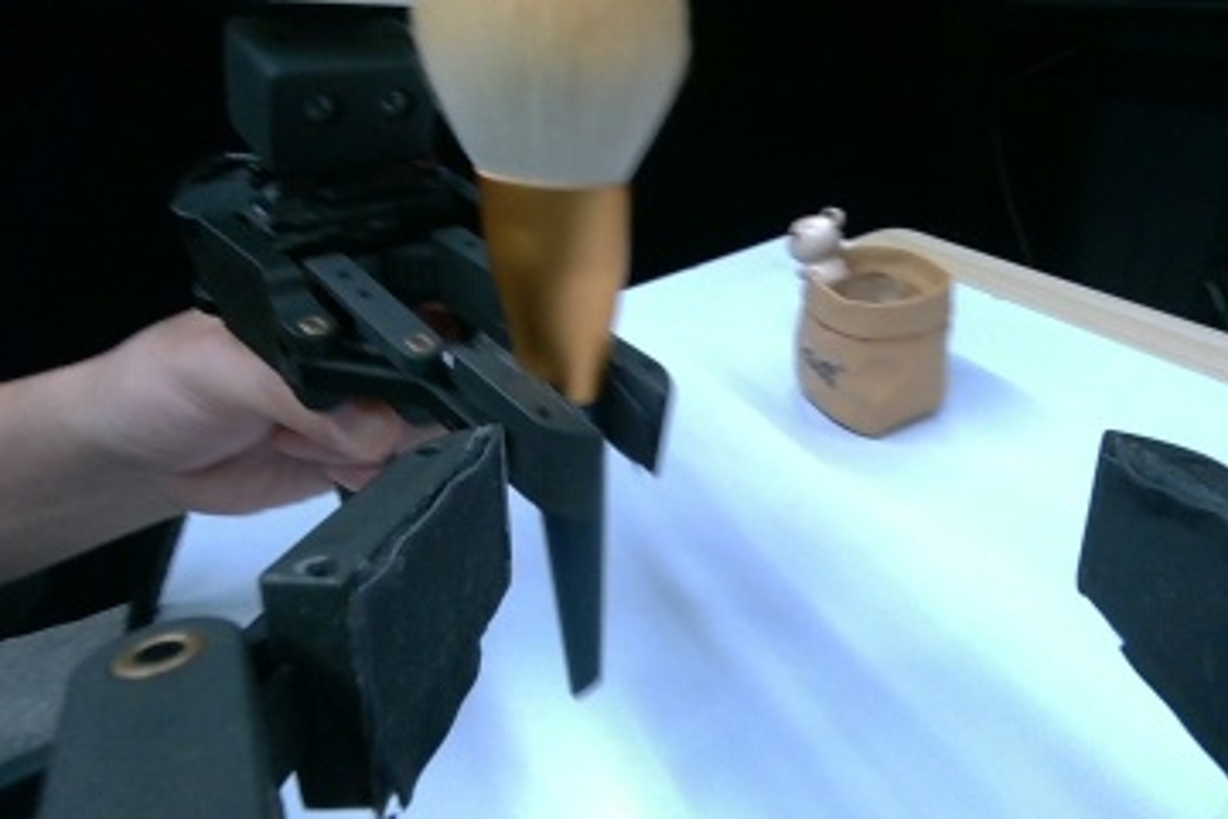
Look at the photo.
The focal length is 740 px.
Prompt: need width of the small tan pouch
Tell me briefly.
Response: About 2.9 inches across.

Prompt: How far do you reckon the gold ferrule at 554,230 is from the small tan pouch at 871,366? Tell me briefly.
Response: ~9.8 inches

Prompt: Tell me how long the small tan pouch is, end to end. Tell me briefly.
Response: Probably 4.1 inches.

